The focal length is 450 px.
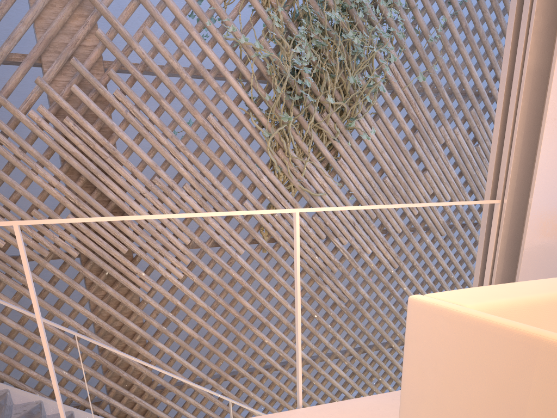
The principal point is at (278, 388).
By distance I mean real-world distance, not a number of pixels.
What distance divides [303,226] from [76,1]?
1361 millimetres

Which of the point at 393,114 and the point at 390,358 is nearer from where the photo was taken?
the point at 393,114

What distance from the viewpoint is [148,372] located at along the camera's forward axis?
242 cm

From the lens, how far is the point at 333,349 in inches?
114

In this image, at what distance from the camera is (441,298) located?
0.73 metres

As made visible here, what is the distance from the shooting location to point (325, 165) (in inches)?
99.0

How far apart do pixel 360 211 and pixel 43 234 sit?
5.59 ft

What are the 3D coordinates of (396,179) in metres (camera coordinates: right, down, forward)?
(0.70, -1.25, 2.68)

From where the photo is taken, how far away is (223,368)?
4.18 m

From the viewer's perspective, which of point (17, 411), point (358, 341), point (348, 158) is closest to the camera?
point (17, 411)

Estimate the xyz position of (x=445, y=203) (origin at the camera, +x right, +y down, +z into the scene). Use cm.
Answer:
(42, -46, 111)

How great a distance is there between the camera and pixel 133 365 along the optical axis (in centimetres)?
237

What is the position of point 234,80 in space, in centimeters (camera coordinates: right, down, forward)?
(-21, -146, 212)

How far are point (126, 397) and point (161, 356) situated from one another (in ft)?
0.97

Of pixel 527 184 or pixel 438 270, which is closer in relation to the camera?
pixel 527 184

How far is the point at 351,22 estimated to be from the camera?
2343 mm

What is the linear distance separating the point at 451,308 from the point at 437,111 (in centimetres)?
259

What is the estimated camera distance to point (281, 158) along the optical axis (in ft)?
7.69

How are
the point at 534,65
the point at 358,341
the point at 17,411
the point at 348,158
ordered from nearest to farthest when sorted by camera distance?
1. the point at 534,65
2. the point at 17,411
3. the point at 348,158
4. the point at 358,341

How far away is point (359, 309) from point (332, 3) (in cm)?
156

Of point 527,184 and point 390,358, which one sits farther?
point 390,358

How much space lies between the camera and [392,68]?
2.44 m

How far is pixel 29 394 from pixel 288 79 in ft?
6.56
